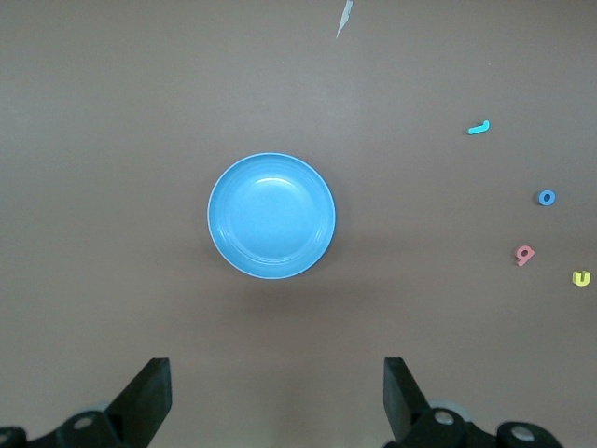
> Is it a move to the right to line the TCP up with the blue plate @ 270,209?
no
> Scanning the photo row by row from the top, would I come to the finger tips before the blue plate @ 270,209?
no
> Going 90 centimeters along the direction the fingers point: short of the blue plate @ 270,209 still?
no
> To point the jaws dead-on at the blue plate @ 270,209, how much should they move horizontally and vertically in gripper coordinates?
left by 3.9 centimeters; up by 5.5 centimeters
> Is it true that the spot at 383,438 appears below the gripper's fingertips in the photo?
yes
